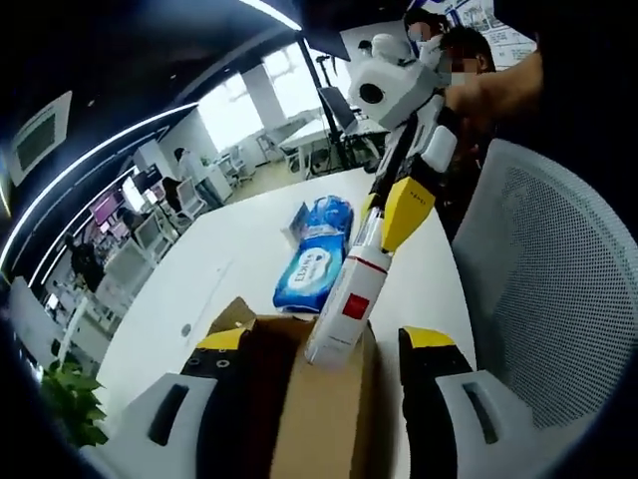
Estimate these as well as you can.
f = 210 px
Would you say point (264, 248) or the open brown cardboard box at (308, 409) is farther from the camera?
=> point (264, 248)
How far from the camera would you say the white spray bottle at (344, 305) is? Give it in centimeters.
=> 12.7 cm
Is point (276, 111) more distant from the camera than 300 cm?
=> yes
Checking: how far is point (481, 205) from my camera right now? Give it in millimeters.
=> 266 mm
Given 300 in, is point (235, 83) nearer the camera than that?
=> yes
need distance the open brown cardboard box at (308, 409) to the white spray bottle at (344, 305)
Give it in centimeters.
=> 21.6 cm
